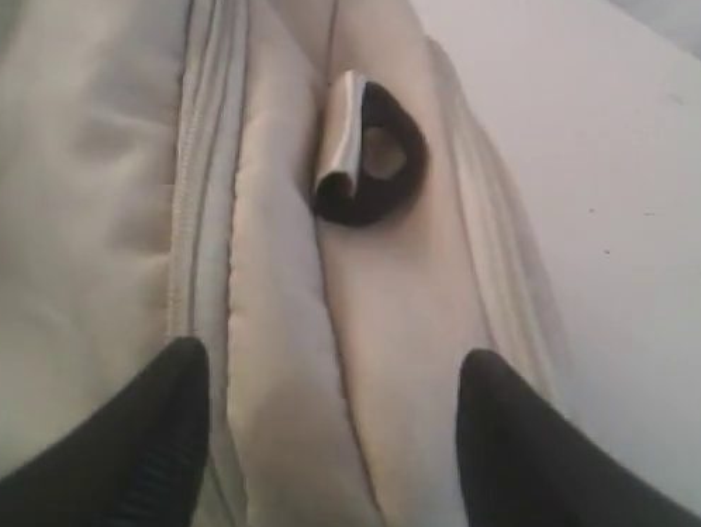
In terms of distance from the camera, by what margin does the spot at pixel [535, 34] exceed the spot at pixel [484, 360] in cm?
The spot at pixel [535, 34] is 33.0 cm farther back.

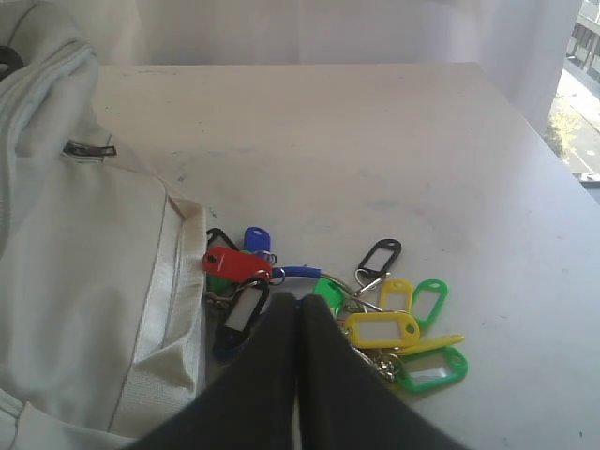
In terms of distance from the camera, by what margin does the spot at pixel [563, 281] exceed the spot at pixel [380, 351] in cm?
The spot at pixel [563, 281] is 5.1 cm farther back.

